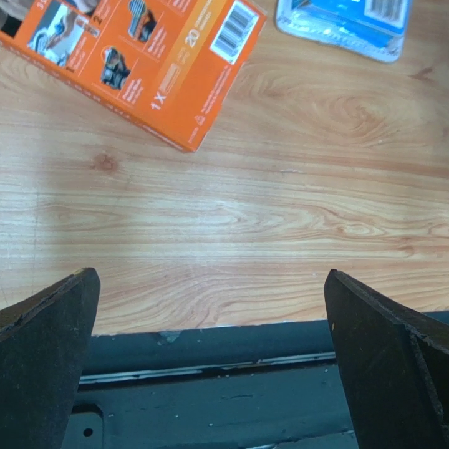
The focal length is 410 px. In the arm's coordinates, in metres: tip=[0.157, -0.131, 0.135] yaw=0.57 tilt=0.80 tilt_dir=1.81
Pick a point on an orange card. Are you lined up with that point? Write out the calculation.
Orange card: at (119, 56)
Spot straight below the gripper: (152, 232)
Gap right in the image ≈ -0.022 m
Gap up in the image ≈ 0.105 m
Image right, in the arm's axes = (cos(yaw), sin(yaw)) = (cos(0.57), sin(0.57)) = (0.842, 0.540)
Image up, in the arm's axes = (-sin(yaw), cos(yaw)) = (-0.540, 0.842)
Move = gap right × image right + gap up × image up = -0.022 × (0.842, 0.540) + 0.105 × (-0.540, 0.842) = (-0.075, 0.077) m
Goal = tip + move = (0.157, -0.131) + (-0.075, 0.077) = (0.082, -0.054) m
Distance to move = √((-0.075)² + 0.077²) = 0.107 m
Lined up (within 0.02 m)? 0.107 ≥ 0.02, so no
